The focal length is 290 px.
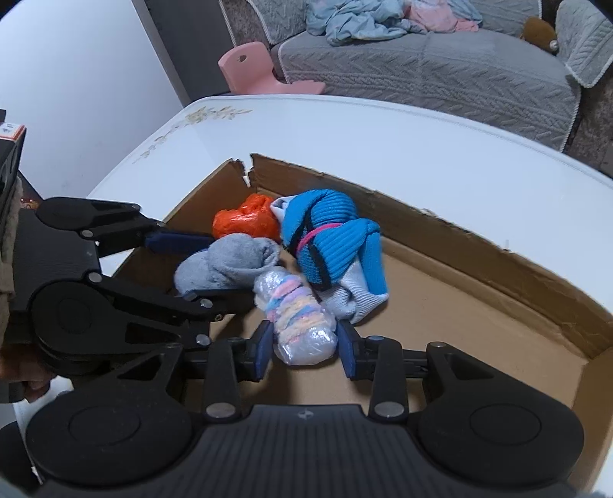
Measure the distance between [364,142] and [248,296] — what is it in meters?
0.207

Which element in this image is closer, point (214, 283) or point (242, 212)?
point (214, 283)

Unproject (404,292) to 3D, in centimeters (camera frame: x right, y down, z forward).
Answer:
(6.3, 1.9, 17.3)

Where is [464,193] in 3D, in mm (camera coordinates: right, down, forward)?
(138, -59, 214)

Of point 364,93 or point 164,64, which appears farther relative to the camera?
point 164,64

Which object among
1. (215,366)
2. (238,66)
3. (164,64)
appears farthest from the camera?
(164,64)

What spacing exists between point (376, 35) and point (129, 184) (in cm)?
92.4

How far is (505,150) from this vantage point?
231 mm

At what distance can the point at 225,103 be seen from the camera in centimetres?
44.7

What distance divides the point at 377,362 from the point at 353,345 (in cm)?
2.4

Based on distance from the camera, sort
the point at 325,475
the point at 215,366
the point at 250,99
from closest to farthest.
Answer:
the point at 325,475
the point at 215,366
the point at 250,99

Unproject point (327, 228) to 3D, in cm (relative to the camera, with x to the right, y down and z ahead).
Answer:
(1.3, -1.9, 15.9)

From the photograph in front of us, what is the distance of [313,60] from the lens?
89.0cm

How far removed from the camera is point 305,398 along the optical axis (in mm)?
151

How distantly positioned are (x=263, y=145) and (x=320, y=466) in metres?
0.335

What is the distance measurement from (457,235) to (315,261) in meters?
0.083

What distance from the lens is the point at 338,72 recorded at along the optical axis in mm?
884

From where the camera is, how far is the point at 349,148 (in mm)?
280

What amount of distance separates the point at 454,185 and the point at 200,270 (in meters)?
0.215

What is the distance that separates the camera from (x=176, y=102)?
1.198 metres

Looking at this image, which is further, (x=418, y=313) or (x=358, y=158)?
(x=358, y=158)

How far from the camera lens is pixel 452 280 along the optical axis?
166 millimetres
